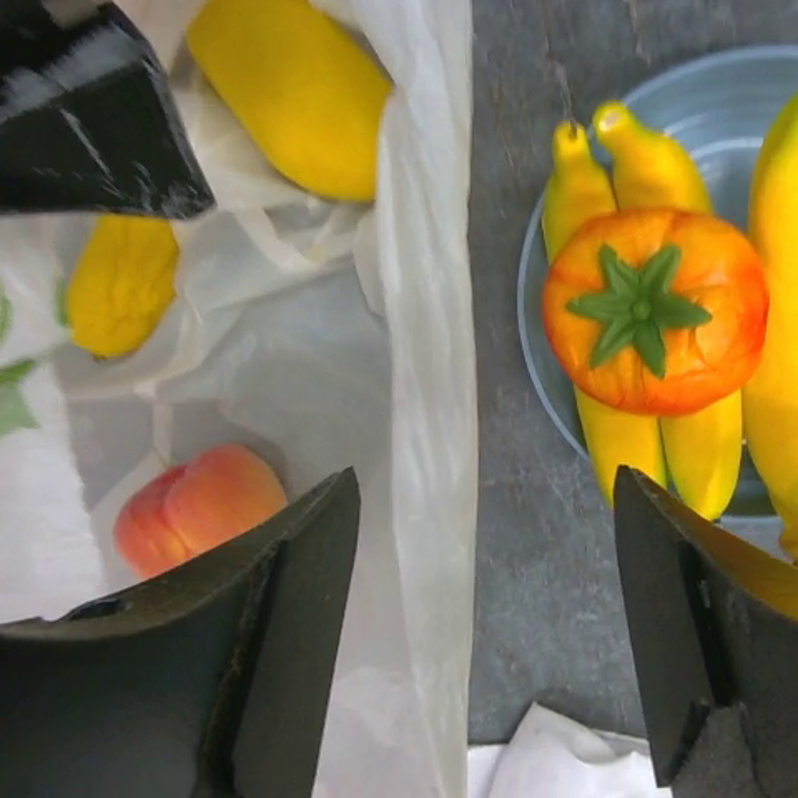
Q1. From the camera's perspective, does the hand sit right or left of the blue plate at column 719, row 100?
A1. left

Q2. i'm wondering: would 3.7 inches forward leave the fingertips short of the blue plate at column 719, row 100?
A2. yes

